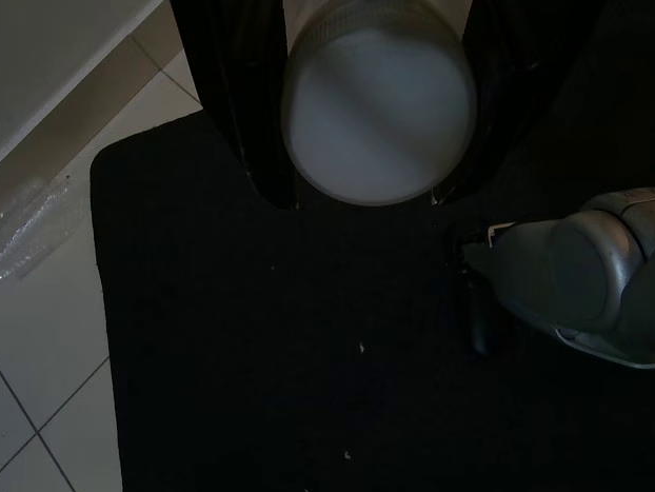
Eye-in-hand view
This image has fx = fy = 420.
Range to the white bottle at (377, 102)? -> 3.0 in.
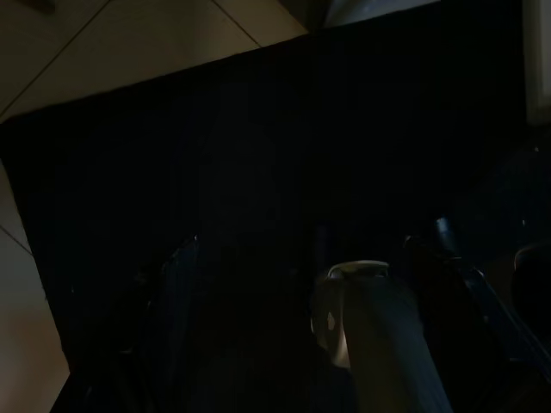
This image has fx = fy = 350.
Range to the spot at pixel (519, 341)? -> 2.6 in.
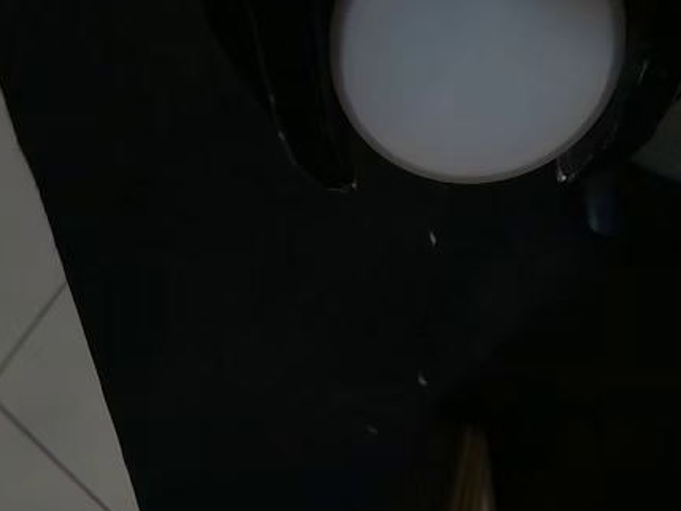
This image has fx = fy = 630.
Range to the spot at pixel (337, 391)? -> 23.4 in.
